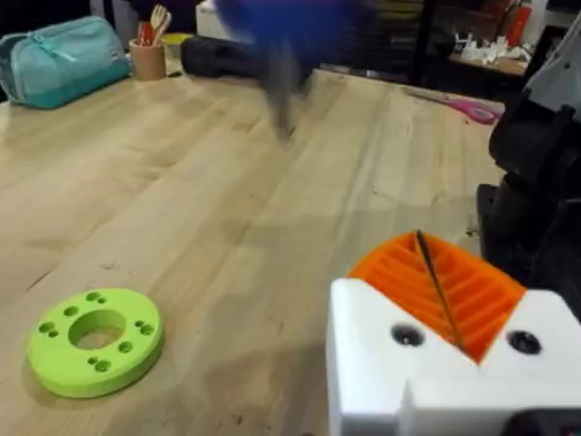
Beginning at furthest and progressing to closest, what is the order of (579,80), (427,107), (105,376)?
(427,107) > (579,80) > (105,376)

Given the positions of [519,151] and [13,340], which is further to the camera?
[519,151]

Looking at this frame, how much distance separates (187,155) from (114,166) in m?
0.09

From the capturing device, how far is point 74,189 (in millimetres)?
506

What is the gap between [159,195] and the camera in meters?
0.51

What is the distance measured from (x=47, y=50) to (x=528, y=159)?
66.1cm

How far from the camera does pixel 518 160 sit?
1.403ft

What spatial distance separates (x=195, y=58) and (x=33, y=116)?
305 mm

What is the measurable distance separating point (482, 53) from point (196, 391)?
1928mm

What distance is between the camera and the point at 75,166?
0.55m

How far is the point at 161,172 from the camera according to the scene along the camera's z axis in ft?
1.80

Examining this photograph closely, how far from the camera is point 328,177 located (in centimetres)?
57.4

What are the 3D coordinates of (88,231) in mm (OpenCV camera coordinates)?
(-199, 14, 447)

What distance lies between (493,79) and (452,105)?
3.811 feet

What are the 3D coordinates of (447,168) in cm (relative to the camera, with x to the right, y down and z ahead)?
(22.5, -7.0, 62.1)

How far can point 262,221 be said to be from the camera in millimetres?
484

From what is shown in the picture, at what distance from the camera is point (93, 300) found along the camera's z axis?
0.35m

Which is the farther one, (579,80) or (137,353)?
(579,80)

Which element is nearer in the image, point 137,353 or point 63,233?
point 137,353

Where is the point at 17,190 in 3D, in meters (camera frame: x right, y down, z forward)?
(-0.297, -0.030, 0.495)

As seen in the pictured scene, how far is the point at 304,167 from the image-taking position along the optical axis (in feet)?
1.94

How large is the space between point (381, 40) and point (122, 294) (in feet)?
5.47

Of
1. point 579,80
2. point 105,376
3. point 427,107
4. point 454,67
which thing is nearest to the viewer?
point 105,376
